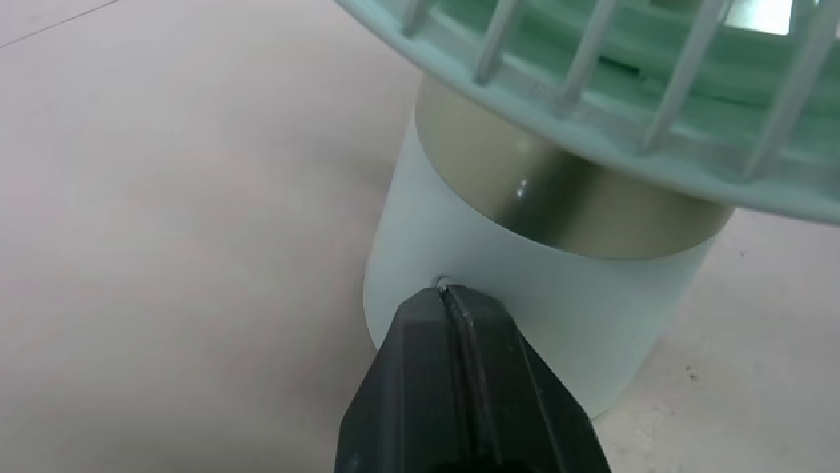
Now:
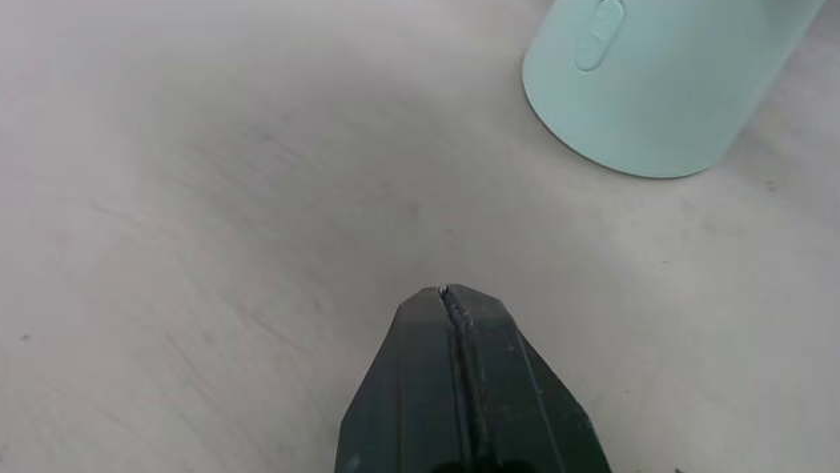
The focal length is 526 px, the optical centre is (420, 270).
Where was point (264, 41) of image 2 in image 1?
out of view
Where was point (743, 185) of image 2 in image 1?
[676, 425]
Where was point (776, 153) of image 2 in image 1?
[686, 352]
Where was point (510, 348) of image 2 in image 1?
on the gripper
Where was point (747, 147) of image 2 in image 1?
[654, 356]
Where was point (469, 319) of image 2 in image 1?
on the gripper
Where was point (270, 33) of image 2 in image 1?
out of view
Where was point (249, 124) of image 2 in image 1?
out of view
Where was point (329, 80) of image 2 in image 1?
out of view
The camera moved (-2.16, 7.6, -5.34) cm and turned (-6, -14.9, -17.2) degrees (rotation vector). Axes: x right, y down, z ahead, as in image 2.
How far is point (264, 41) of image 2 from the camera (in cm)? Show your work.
Same point in image 1: out of view, so can't triangulate
Depth by eye ~ 17.8 cm
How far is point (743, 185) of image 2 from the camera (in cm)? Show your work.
Same point in image 1: (676, 425)
Lens distortion: small
With the camera's turn undone = (676, 425) rotated by (6, 14.9, 17.2) degrees = (797, 487)
Disparity in y = 487 - 185 = 302 px
Pixels from centre = 487 - 270 = 217 px
Depth = (focal length * move down - pixels from centre * move ahead) / disparity = (526 * 7.6 - 217 * (-5.34)) / 302 = (3997.6 - (-1158.78)) / 302 = 5156.38 / 302 = 17.1 cm
